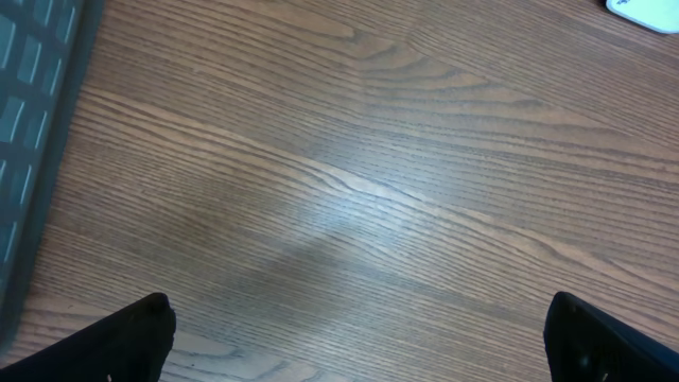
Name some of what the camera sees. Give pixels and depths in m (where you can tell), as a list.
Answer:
- scanner [646,7]
- basket wall [32,127]: 0.212 m

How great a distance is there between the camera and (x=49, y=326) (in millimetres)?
257

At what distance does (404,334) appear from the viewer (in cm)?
28.9

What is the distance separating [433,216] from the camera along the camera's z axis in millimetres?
299

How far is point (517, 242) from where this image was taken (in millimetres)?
308

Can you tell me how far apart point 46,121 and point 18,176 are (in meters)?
0.040

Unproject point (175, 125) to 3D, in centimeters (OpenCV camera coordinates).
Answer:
(-13.5, -5.4, 27.8)

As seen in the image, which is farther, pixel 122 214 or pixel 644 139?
pixel 644 139

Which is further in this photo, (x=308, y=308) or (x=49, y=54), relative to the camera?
(x=308, y=308)

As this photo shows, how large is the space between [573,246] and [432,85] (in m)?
0.197

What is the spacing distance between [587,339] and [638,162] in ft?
1.136

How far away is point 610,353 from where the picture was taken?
7.1 cm

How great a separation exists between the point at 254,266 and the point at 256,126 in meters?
0.115

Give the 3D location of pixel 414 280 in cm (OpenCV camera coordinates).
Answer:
(6.1, 7.5, 29.3)

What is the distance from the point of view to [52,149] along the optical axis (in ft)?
0.838

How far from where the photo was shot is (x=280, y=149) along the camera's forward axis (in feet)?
0.943

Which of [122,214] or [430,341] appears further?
[430,341]

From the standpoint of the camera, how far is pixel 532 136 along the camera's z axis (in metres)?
0.317
